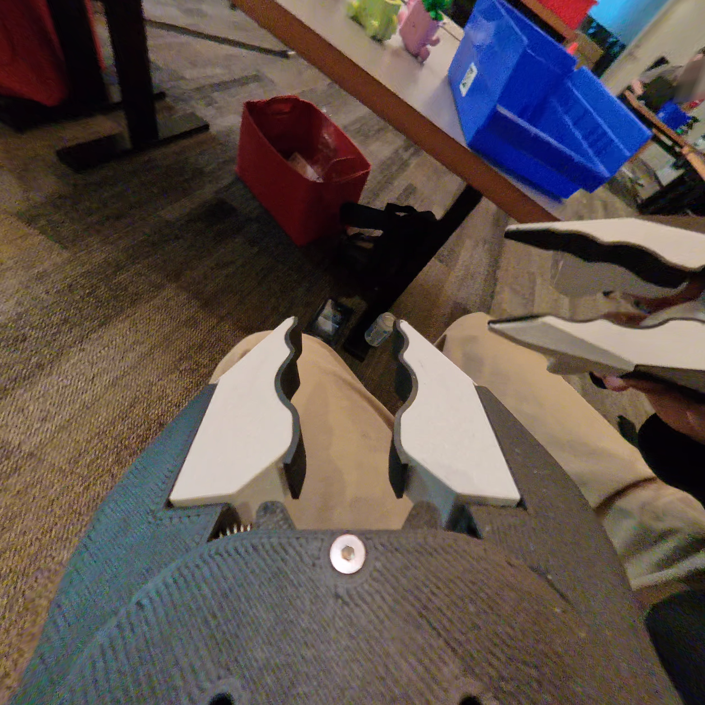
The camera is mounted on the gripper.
Q: Distance of pixel (202, 19) from the lens in cm? Just the number.
A: 164.1
Q: Estimate the camera's range to pixel (191, 392). Give it in cm. Just the number.
A: 74.9
Q: Is pixel (210, 280) nearer to the camera than pixel (356, 6), or the other way round?
A: pixel (356, 6)
Q: Of the two, pixel (524, 415) and pixel (314, 637), which one is farther back?
A: pixel (524, 415)
Q: Any idea how far pixel (356, 6) is from pixel (191, 392) in cm? Just the number.
A: 80.6
Q: How far off is pixel (485, 258) from whoever took this picture in cm? Just the number.
A: 164.2
Q: Estimate the true distance between pixel (210, 280) and pixel (524, 415). Give it in cm. Just the number.
A: 91.4
